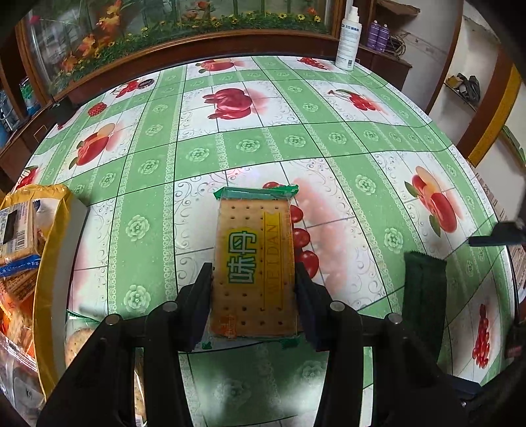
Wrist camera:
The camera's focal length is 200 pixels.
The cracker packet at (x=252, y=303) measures 43 mm across.
